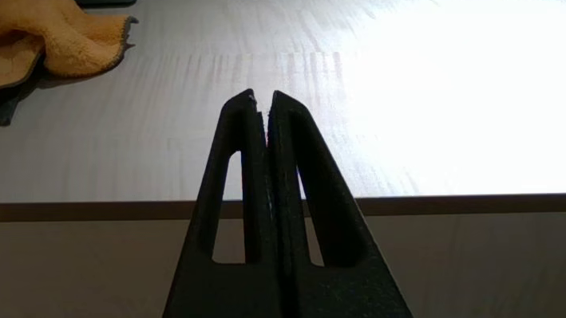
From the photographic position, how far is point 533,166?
0.417 metres

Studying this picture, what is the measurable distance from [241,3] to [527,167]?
35.6 cm

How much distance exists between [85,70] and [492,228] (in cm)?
37.1

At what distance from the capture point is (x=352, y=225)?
9.7 centimetres

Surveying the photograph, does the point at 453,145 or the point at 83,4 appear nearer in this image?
the point at 453,145

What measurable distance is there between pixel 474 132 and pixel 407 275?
0.128 meters

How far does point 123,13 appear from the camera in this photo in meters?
0.579

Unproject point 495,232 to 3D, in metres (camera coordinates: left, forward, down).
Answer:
(-0.156, 0.413, 0.054)

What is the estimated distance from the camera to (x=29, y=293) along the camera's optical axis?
418mm

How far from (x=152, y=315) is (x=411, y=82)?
0.315 metres

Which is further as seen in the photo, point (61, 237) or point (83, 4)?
point (83, 4)

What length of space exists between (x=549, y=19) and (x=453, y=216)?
334 mm

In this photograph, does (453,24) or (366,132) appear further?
(453,24)

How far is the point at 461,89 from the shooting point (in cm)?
49.1

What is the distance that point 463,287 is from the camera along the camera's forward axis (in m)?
0.456

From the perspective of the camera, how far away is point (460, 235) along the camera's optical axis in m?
0.411

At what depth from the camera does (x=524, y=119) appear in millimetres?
463

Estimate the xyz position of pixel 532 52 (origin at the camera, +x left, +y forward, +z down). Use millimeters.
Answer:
(-248, 550, -108)

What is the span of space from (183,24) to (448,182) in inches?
12.87

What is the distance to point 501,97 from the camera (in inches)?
19.13

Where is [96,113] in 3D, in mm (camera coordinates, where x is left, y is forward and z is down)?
(164, 438, -40)
